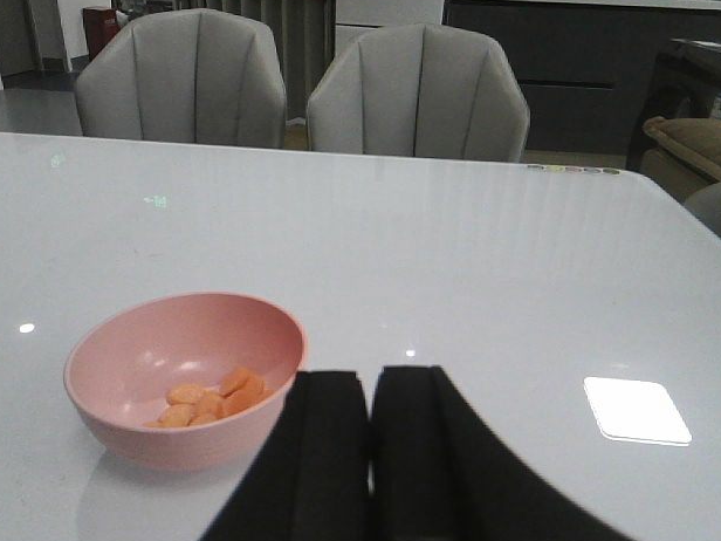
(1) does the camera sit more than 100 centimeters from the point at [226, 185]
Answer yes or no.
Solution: no
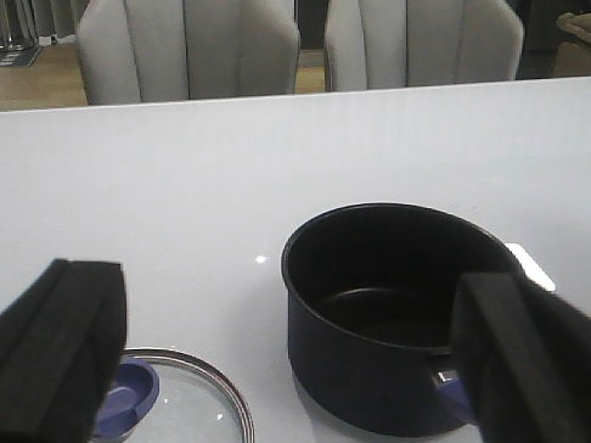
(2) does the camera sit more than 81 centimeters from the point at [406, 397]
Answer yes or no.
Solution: no
